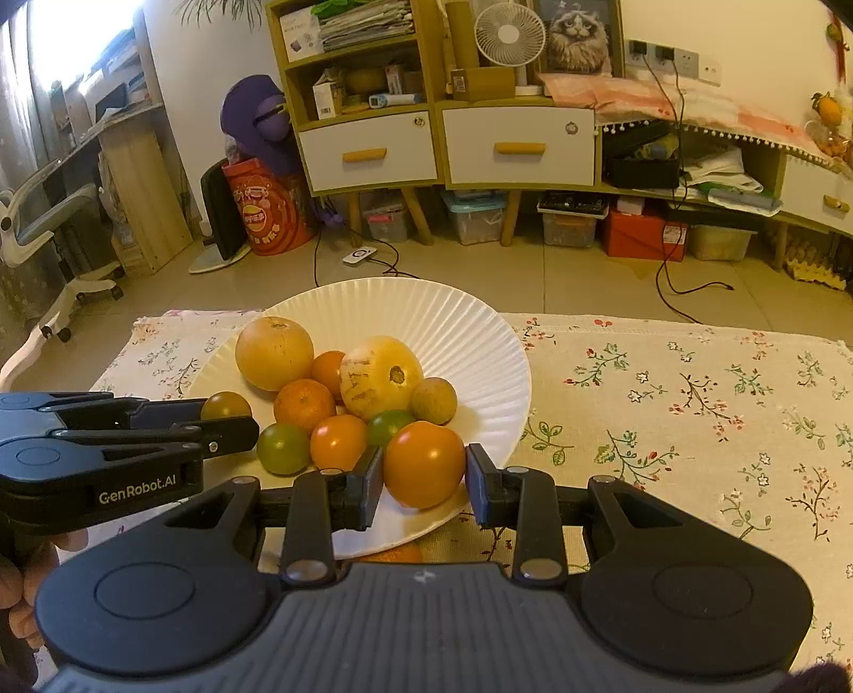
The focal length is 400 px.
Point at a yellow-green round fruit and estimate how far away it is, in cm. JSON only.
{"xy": [433, 403], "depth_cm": 20.5}
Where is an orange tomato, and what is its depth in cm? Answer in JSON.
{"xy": [425, 458], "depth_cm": 13.3}
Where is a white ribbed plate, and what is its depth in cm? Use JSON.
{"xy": [460, 340], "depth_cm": 25.0}
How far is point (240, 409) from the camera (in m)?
0.200
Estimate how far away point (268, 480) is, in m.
0.198
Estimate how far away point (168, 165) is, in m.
1.386
